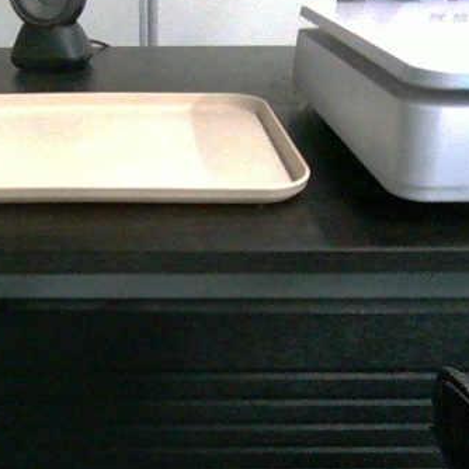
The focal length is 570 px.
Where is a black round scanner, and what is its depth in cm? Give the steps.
Position in the image: (51, 7)
Endpoints: (14, 10), (84, 7)
Size in the image = √((84 − 14)² + (10 − 7)²) = 70 px
True size ≈ 8.4 cm
Distance = focal length × true size / size in the image = 570 × 8.4 / 70 = 68.4 cm
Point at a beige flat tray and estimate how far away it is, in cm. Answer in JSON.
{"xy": [84, 148], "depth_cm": 45.3}
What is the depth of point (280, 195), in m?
0.353
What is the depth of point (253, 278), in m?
0.319
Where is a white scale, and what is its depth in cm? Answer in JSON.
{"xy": [448, 108], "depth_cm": 29.7}
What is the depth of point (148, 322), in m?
0.330
